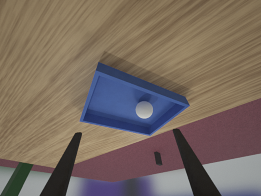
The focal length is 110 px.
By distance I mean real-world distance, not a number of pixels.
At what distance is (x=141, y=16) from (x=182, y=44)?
0.258ft

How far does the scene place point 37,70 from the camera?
8.04 inches

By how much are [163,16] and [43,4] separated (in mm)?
154

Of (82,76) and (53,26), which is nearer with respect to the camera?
(53,26)

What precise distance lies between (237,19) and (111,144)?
18.41 inches

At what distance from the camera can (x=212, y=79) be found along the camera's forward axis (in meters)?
0.234

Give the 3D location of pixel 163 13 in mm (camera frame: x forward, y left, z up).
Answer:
(151, -44, 113)

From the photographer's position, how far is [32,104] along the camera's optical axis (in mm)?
266

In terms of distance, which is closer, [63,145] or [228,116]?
[63,145]

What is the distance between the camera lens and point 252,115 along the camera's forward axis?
1.666 m

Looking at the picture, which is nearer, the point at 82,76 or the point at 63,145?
the point at 82,76

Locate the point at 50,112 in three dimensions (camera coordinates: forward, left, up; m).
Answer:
(0.290, 0.206, -0.037)

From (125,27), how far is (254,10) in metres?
0.175

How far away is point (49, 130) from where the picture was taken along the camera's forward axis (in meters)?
0.355

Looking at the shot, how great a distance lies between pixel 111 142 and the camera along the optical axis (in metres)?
0.434

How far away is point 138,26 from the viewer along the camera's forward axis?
0.525ft

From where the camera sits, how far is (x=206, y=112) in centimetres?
31.7
